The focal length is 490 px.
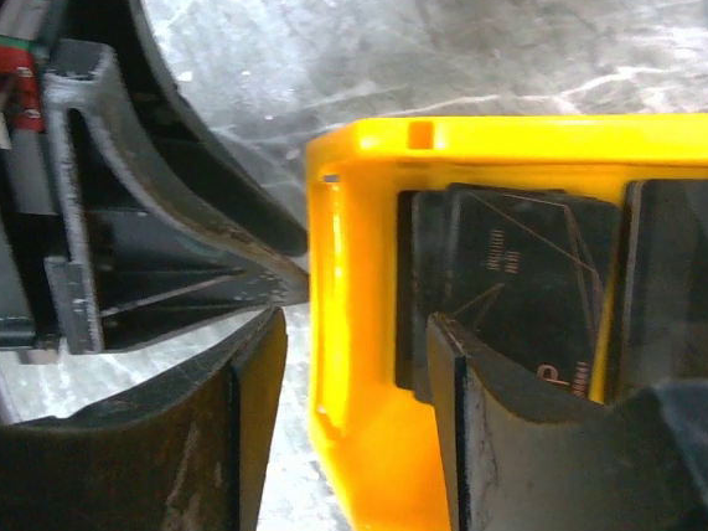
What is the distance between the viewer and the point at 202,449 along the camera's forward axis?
7.8 cm

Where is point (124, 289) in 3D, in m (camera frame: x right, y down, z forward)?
(-0.071, 0.007, 0.153)

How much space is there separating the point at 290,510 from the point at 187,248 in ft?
0.522

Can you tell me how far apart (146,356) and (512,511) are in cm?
24.4

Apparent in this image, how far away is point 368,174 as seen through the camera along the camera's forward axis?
169 mm

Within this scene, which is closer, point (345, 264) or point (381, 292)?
point (345, 264)

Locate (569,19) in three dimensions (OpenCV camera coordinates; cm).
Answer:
(7.7, -8.8, 16.8)

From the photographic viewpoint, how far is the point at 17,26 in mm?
104

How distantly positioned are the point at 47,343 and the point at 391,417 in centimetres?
12.1

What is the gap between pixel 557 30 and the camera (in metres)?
0.170

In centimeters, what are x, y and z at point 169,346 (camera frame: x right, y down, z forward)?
(-9.8, 4.3, 26.2)

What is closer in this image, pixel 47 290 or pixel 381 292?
pixel 47 290

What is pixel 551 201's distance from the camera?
0.162m

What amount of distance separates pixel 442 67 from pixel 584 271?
94 millimetres

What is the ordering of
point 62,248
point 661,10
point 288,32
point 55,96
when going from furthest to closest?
1. point 288,32
2. point 661,10
3. point 62,248
4. point 55,96

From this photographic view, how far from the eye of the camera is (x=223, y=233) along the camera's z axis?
15.4 cm

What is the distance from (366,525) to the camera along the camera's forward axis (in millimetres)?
152

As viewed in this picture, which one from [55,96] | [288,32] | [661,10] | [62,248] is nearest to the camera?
[55,96]

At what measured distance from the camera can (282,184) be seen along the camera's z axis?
0.727ft

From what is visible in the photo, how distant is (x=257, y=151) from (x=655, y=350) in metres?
0.179

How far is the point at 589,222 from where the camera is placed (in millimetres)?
160

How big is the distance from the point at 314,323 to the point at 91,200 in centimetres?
8.4

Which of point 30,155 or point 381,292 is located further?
point 381,292
